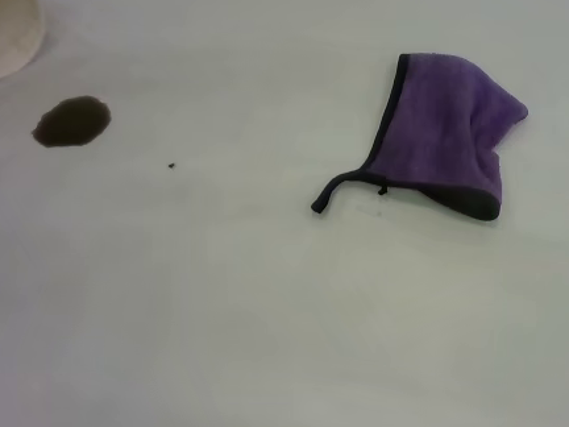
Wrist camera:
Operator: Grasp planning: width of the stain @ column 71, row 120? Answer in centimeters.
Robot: approx. 5.2 cm
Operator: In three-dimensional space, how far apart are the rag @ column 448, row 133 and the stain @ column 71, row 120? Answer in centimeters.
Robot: approx. 27.1 cm
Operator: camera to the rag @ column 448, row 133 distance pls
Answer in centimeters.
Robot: approx. 57.0 cm
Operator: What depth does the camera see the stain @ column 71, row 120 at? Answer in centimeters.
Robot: approx. 58.2 cm
